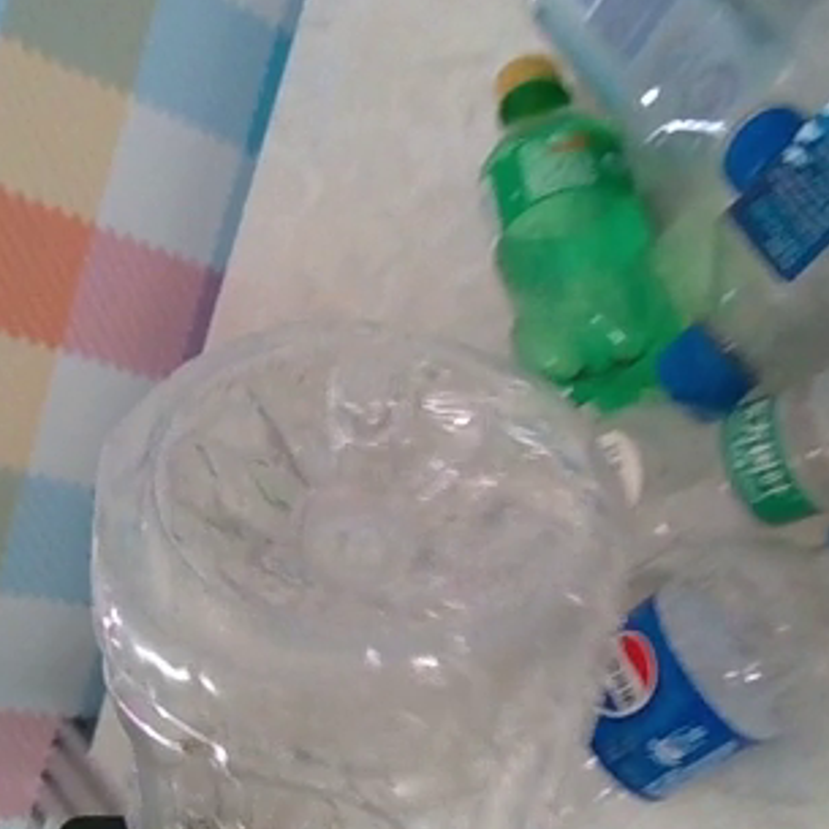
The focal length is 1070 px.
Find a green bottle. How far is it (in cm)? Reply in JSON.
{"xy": [596, 316], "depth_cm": 37.0}
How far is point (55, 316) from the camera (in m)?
0.712
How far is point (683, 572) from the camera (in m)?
0.335
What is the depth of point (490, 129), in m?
0.518
